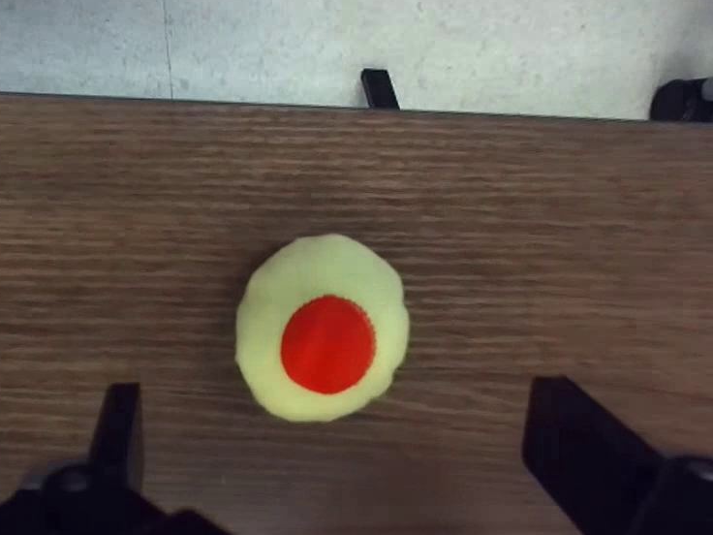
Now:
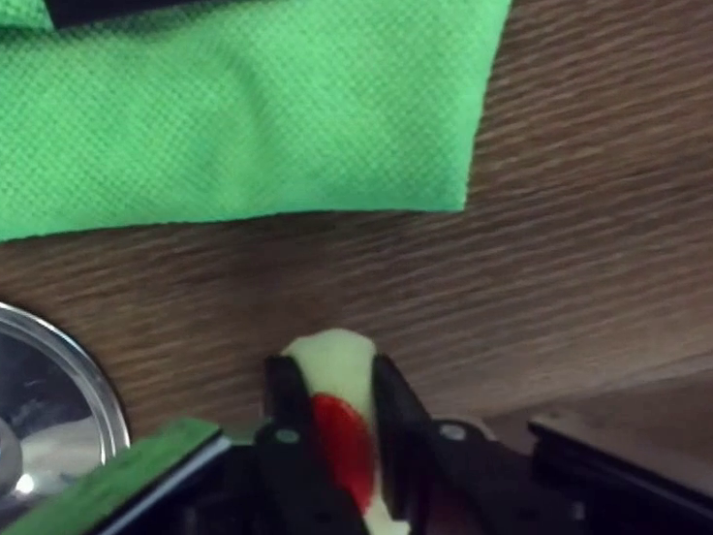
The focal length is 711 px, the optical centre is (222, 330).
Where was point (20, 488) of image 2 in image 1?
out of view
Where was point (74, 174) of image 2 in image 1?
out of view
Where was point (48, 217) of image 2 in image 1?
out of view
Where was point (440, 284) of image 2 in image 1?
out of view
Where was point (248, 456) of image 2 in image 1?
on the gripper
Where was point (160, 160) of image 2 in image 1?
out of view
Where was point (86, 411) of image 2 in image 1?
out of view
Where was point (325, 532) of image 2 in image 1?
on the gripper
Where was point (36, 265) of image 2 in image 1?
out of view
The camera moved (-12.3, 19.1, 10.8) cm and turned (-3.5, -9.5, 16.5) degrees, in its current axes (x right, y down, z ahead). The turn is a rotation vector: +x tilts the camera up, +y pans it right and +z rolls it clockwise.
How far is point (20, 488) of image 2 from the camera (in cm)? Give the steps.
Same point in image 1: out of view, so can't triangulate
Depth: about 21.0 cm
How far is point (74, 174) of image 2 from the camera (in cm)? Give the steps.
Same point in image 1: out of view, so can't triangulate
Depth: about 15.9 cm
